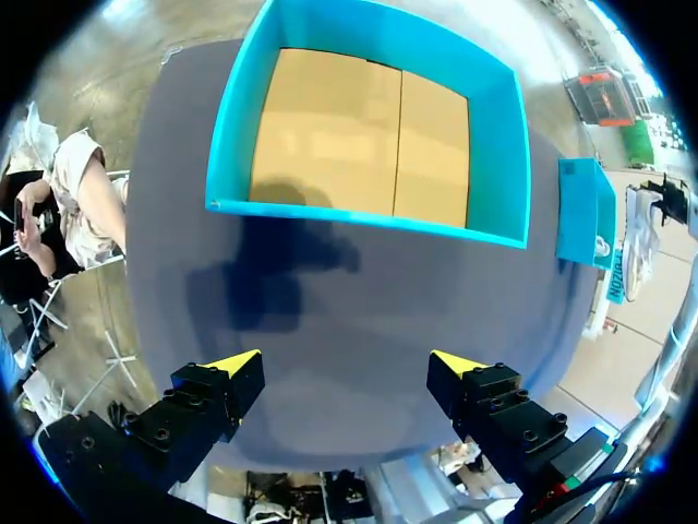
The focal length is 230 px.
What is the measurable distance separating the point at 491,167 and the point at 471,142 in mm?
77

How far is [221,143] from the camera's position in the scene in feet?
0.507

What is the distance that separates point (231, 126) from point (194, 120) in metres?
0.181

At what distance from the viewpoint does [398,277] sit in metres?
0.366

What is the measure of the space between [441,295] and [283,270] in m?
0.276

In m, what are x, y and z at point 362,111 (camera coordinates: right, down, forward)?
(0.024, -0.236, 0.293)

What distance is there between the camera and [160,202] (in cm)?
26.0

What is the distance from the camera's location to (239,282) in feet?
1.032

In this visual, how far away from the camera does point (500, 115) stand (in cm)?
25.0

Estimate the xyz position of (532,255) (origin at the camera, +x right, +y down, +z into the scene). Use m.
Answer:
(0.465, -0.029, 0.440)

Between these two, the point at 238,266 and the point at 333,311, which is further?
the point at 333,311

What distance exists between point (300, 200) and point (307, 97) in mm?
162

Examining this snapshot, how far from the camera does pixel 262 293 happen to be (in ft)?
1.067

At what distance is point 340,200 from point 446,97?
0.291 meters

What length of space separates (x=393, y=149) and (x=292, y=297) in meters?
0.273

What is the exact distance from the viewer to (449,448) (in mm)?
1688

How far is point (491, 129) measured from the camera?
27.8 cm

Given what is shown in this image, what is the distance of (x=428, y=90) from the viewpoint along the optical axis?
0.990 feet

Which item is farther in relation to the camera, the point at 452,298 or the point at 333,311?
the point at 452,298

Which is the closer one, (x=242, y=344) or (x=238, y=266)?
(x=238, y=266)

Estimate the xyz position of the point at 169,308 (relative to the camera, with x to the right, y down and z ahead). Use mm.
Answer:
(-294, 68, 295)
